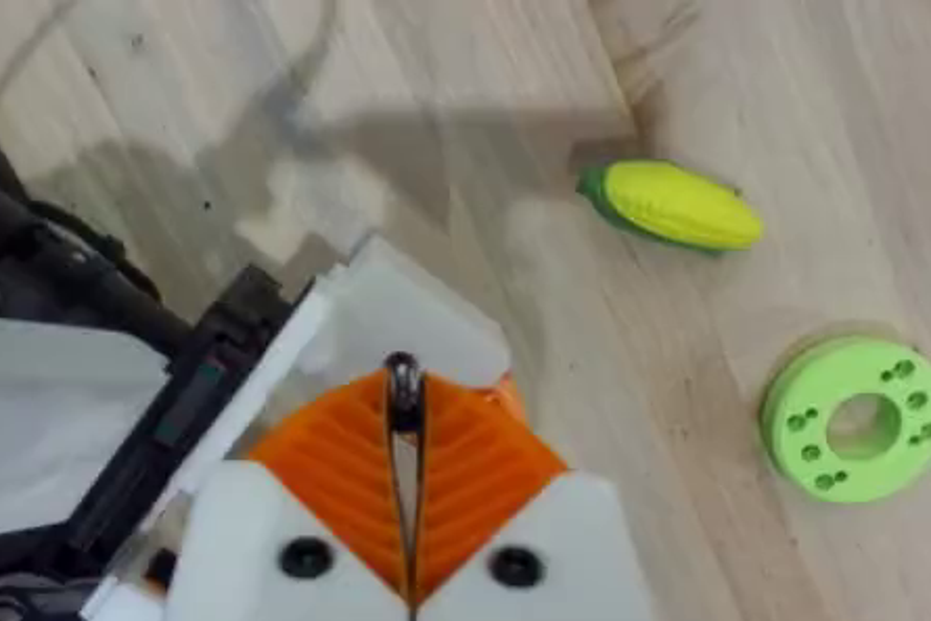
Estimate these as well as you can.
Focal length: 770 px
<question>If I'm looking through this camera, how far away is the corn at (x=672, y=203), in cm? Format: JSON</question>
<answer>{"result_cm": 35.7}</answer>
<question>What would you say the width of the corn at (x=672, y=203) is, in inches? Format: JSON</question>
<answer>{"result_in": 1.4}</answer>
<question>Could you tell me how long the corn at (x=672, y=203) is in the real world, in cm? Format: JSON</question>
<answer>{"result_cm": 9.2}</answer>
